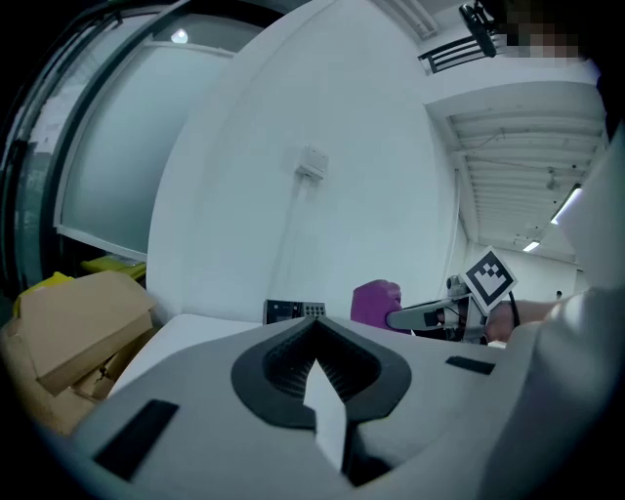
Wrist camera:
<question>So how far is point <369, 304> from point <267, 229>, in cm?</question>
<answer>Roughly 32.0 cm.</answer>
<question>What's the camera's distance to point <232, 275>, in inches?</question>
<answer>Roughly 14.7 in.</answer>
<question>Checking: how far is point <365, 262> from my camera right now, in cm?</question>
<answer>Roughly 60.9 cm.</answer>
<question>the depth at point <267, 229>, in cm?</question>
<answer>Roughly 40.3 cm.</answer>
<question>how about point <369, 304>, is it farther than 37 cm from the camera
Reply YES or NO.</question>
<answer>NO.</answer>
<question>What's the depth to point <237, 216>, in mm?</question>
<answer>Roughly 358 mm.</answer>
